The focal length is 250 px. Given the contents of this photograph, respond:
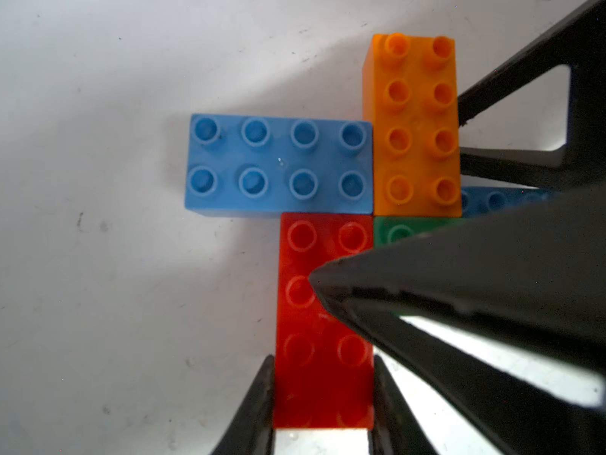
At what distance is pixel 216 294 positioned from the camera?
0.398ft

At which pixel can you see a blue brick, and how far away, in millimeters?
(278, 165), 86 millimeters

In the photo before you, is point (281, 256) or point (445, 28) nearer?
point (281, 256)

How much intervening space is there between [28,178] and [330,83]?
14.8 centimetres

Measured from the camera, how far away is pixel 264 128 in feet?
0.287

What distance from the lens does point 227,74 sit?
0.425 feet

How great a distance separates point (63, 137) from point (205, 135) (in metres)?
0.090

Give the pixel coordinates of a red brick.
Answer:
(322,315)

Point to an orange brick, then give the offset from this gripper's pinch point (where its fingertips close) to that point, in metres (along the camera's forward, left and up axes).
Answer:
[417,126], offset (-0.010, -0.033, 0.082)

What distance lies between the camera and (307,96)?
128mm

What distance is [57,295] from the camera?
12.2 centimetres

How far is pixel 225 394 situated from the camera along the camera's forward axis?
0.118 metres

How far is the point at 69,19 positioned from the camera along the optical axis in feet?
0.438

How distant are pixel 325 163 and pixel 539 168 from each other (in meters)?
0.091

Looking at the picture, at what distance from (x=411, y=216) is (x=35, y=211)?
16.2 centimetres

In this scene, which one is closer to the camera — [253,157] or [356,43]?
[253,157]

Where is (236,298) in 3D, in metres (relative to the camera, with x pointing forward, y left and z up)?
(0.121, 0.030, -0.030)

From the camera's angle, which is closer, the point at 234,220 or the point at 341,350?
the point at 341,350

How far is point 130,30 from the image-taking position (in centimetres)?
13.2

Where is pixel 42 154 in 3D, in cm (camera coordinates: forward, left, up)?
(12.7, 12.0, 3.2)
